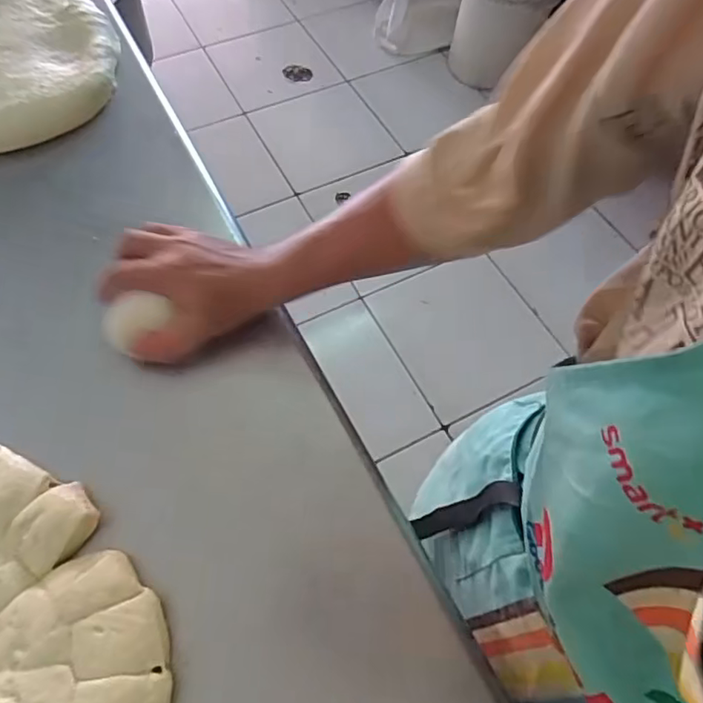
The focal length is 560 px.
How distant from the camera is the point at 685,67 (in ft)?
0.715

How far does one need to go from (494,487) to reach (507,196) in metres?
0.264

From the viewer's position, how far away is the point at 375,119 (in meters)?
1.910

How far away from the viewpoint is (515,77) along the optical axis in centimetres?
34.2

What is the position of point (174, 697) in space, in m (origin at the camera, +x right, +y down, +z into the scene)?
(-0.115, 0.216, 0.379)

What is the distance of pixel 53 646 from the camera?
357 mm

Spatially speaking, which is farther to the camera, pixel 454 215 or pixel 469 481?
pixel 469 481

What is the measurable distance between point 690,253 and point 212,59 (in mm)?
2033

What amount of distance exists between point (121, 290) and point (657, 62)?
38.3 centimetres

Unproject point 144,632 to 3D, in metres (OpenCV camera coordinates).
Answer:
(-0.132, 0.174, 0.370)

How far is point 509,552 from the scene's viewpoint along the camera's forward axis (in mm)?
485

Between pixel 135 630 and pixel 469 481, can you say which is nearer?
pixel 135 630

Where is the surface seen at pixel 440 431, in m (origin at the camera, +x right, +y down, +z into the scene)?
(0.211, 0.187, 1.473)

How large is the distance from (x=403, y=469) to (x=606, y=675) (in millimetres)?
1130

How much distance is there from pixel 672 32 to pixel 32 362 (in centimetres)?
48.5

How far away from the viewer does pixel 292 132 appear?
1872 mm

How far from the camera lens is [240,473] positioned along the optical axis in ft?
1.485

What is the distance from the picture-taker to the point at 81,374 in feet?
1.516

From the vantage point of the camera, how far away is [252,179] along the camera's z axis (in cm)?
190.3

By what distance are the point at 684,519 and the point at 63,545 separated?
0.363m

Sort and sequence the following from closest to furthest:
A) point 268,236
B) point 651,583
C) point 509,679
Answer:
point 651,583 < point 509,679 < point 268,236

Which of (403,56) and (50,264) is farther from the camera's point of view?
(403,56)

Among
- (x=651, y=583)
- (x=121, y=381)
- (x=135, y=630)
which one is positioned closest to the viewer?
(x=651, y=583)
